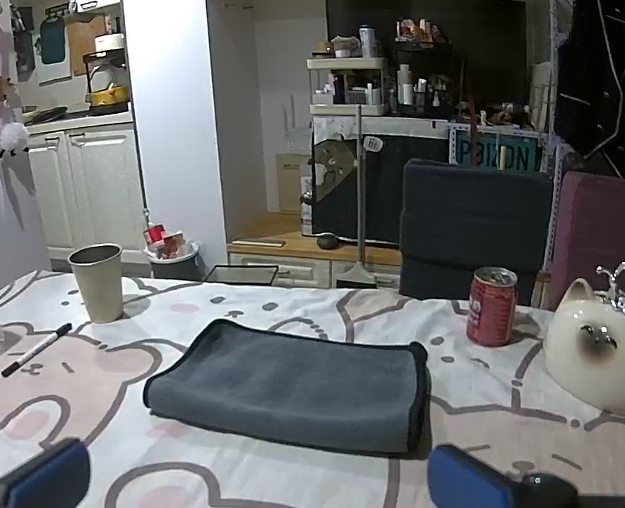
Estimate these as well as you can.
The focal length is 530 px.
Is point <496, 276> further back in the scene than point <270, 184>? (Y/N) N.
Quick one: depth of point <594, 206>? Approximately 1.71m.
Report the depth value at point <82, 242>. Approximately 2.76m.
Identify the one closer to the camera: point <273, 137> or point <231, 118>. Point <231, 118>.
